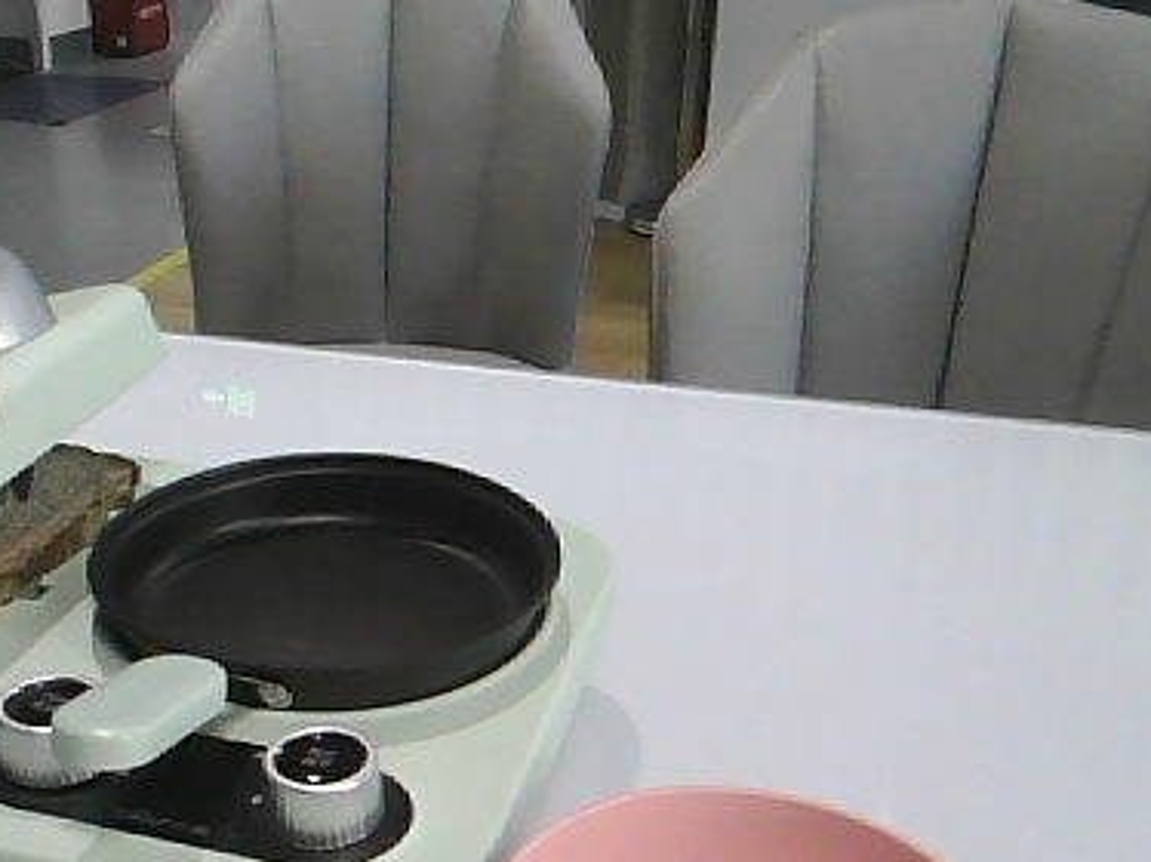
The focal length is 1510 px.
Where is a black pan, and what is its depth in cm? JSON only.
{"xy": [349, 580], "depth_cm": 55.6}
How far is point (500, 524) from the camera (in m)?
0.565
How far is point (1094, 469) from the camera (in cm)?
78.9
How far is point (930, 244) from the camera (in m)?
1.264
